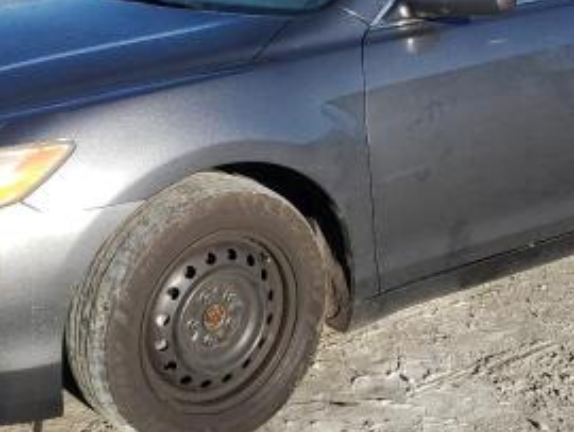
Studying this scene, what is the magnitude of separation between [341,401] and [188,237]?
2.77 feet

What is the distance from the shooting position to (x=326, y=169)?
297 centimetres

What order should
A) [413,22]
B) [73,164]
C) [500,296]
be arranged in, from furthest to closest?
[500,296] → [413,22] → [73,164]

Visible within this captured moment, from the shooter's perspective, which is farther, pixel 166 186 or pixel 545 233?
pixel 545 233

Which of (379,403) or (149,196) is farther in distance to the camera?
(379,403)

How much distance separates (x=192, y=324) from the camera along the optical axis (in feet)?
9.38

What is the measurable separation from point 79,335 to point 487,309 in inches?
68.8

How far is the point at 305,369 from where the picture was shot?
3.12 meters

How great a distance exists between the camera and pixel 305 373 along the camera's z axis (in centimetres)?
315

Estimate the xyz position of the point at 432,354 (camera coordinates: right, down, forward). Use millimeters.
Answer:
(485, 458, 3561)

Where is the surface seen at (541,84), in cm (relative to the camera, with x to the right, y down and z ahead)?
(81, -42, 335)

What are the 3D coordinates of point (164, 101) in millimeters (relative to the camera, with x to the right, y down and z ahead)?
(-313, -295, 2729)

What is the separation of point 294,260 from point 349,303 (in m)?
0.30

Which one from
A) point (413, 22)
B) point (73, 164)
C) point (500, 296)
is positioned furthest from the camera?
point (500, 296)

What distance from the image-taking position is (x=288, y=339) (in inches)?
120

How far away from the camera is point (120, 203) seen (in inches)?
104

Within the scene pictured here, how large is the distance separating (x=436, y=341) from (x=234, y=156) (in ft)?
4.01

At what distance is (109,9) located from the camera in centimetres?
341

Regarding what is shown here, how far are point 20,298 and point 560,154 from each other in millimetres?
1813

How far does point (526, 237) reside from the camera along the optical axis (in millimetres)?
3486

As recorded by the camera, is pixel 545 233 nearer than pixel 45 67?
No

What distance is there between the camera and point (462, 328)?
3746 mm

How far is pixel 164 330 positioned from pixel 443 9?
47.6 inches
